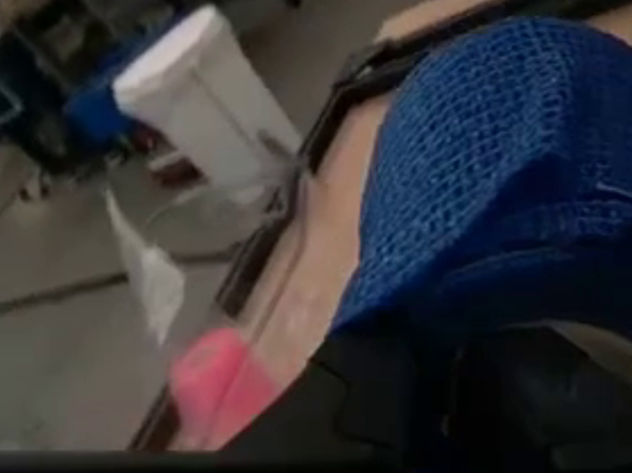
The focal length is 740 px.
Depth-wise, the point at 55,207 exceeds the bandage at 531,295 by 4.23 m.
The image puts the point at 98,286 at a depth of 3.09 m.
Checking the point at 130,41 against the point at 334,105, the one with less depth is the point at 334,105.
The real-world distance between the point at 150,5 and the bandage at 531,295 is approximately 3.84 m.
